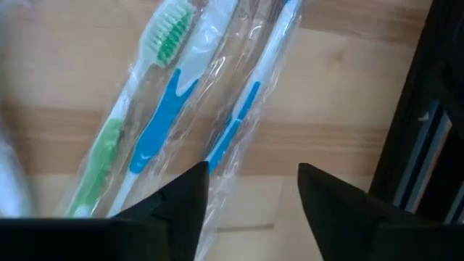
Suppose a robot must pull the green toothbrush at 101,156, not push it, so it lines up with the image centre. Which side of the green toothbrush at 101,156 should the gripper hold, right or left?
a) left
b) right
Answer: b
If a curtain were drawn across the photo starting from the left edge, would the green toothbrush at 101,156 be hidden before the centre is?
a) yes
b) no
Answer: a
